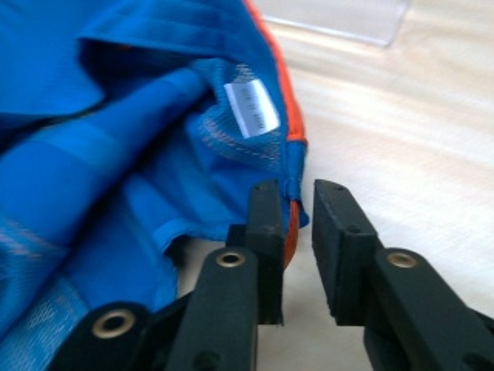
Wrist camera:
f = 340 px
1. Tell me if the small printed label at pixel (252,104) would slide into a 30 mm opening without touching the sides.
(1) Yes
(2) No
1
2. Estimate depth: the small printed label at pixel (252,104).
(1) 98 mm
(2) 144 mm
2
